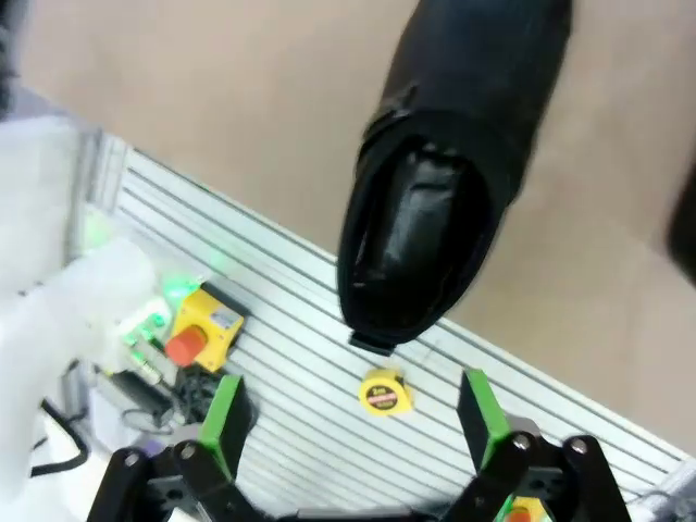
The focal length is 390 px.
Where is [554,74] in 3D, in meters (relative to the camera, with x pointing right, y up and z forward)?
(0.106, 0.099, 0.166)

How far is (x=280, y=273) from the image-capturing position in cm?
46.7

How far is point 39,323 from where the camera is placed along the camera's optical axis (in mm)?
341

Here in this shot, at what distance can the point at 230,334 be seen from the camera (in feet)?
1.51

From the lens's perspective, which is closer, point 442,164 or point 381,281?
point 442,164

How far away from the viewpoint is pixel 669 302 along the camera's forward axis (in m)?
0.23

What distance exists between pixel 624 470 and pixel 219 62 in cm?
70.1

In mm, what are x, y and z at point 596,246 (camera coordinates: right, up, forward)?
(169, 14, 231)

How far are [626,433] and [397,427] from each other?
32.7 cm

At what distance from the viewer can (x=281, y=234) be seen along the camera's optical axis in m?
0.45

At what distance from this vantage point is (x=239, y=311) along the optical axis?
0.51 m

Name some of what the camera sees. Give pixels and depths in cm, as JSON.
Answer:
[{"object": "tape measure", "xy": [384, 390], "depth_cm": 46.0}]

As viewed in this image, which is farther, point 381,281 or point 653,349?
point 653,349

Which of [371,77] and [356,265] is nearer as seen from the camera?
[356,265]

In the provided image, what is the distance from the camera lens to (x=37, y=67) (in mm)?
302

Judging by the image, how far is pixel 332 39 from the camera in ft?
0.76

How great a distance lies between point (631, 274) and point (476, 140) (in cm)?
18.1

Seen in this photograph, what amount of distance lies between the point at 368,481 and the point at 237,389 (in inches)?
20.62
